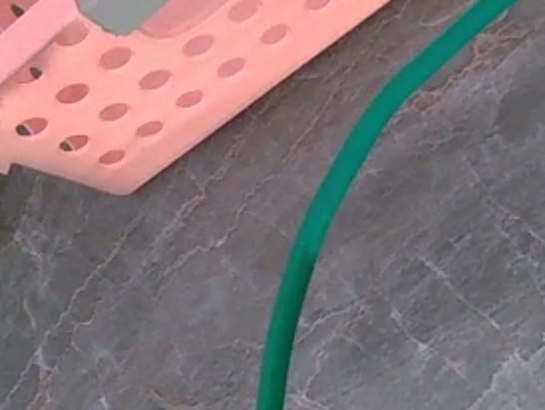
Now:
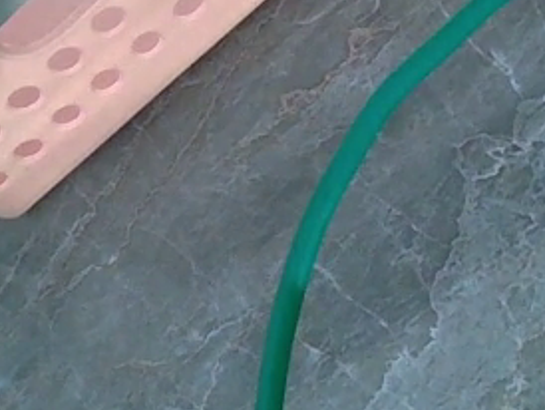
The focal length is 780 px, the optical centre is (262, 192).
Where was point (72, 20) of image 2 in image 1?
[213, 9]
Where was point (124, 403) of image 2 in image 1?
[225, 381]
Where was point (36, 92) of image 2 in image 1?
[167, 76]
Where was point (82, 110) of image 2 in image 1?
[204, 96]
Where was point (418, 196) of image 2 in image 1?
[538, 202]
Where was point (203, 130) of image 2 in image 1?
[319, 123]
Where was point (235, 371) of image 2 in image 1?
[340, 359]
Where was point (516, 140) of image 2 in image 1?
out of view
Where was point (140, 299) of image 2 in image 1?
[246, 283]
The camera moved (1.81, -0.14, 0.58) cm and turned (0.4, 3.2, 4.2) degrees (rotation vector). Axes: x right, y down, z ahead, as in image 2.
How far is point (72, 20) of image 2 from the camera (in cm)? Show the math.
Same point in image 1: (213, 9)
Lens distortion: small
Without the rotation = (213, 9) rotated by (-0.4, -3.2, -4.2) degrees = (156, 19)
Parallax in x = 156 - 72 = 84 px
Pixels from centre = 156 - 262 = -106 px
Depth = (focal length * move right - pixels from centre * move ahead) / parallax = (780 * 1.81 - (-106) * 0.58) / 84 = (1411.8 - (-61.48)) / 84 = 1473.28 / 84 = 17.5 cm
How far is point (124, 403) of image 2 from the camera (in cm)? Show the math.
Same point in image 1: (225, 381)
Lens distortion: small
Without the rotation = (225, 381) rotated by (-0.4, -3.2, -4.2) degrees = (195, 391)
Parallax in x = 195 - 124 = 71 px
Pixels from centre = 195 - 262 = -67 px
Depth = (focal length * move right - pixels from centre * move ahead) / parallax = (780 * 1.81 - (-67) * 0.58) / 71 = (1411.8 - (-38.86)) / 71 = 1450.66 / 71 = 20.4 cm
